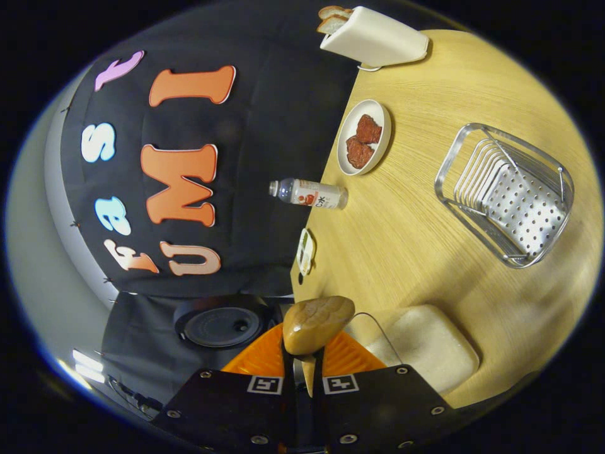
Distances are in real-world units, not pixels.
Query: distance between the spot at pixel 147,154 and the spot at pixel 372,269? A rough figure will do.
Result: 81 cm
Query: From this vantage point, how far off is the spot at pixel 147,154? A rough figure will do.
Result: 52 cm
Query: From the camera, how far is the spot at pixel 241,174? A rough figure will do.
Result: 66 cm
